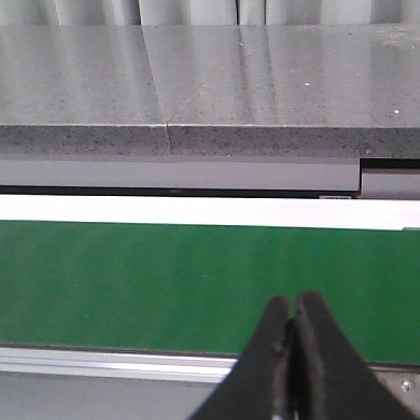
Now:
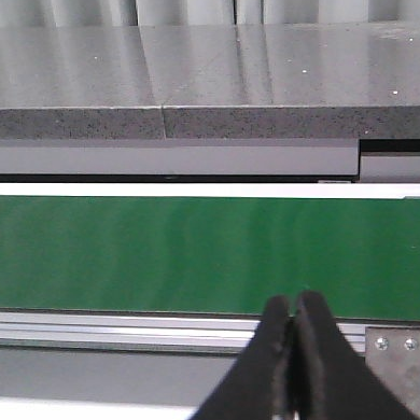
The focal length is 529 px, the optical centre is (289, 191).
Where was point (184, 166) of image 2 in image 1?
[189, 180]
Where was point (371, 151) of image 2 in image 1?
[371, 167]
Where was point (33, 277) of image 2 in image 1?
[48, 311]
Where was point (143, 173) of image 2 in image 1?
[148, 187]
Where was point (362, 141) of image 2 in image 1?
[363, 160]
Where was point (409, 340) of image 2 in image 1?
[406, 382]
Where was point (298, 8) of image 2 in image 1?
[301, 8]
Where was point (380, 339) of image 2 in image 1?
hidden
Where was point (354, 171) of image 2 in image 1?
[355, 187]
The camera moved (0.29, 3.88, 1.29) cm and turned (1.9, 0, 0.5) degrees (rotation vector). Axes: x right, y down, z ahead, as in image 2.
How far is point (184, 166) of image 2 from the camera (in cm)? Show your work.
Same point in image 1: (189, 180)
Lens distortion: small
Corrected for the turn = (189, 180) rotated by (-1.9, 0, -0.5) degrees = (189, 198)
Shift in y = 198 − 166 = 32 px
Pixels from centre = 198 − 191 = 7 px
Depth = (focal length × move down − pixels from centre × move ahead) / shift = (529 × 3.88 − 7 × 1.29) / 32 = (2052.52 − 9.03) / 32 = 2043.49 / 32 = 63.9 cm
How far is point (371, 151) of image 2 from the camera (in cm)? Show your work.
Same point in image 1: (371, 167)
Lens distortion: small
Corrected for the turn = (371, 167) rotated by (-1.9, 0, -0.5) degrees = (371, 184)
Shift in y = 184 − 151 = 33 px
Pixels from centre = 184 − 191 = -7 px
Depth = (focal length × move down − pixels from centre × move ahead) / shift = (529 × 3.88 − (-7) × 1.29) / 33 = (2052.52 − (-9.03)) / 33 = 2061.55 / 33 = 62.5 cm
